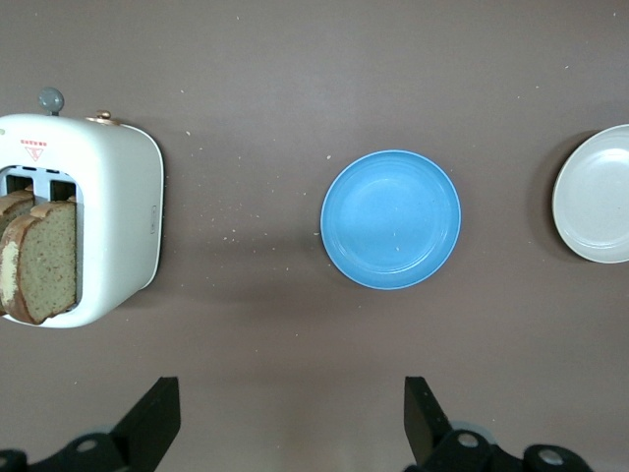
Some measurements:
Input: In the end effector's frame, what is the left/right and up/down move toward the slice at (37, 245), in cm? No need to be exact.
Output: Aligning the claw with the slice at (37, 245) in the gripper's frame takes 24 centimetres left and 4 centimetres up.
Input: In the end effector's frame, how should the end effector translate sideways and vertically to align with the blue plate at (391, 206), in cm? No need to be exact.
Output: The alignment correction needed for the blue plate at (391, 206) in the gripper frame is 12 centimetres right and 8 centimetres up.
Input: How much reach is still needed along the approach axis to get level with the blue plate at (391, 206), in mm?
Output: 396 millimetres more.
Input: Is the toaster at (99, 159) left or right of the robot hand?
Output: Left!
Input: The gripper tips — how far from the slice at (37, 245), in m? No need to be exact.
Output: 0.30 metres away.
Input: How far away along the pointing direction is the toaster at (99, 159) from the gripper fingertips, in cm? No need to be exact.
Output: 22 centimetres along the approach axis.
